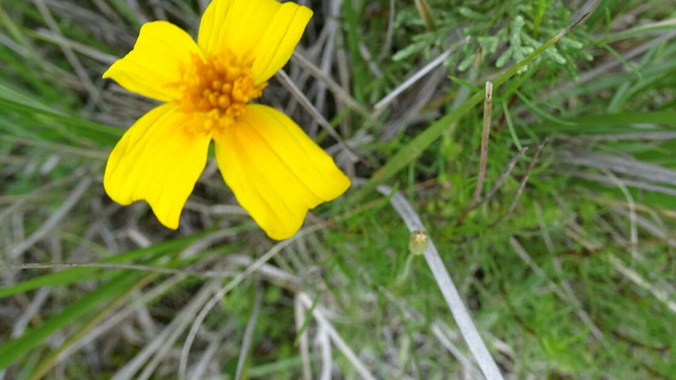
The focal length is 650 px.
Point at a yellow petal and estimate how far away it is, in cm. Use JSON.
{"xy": [276, 169], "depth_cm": 9.9}
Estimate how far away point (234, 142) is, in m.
0.101
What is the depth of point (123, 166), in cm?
9.8
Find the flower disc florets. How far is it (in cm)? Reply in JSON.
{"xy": [216, 90], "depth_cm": 9.9}
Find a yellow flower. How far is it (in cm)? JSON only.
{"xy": [220, 115], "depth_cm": 9.8}
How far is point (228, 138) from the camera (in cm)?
10.0
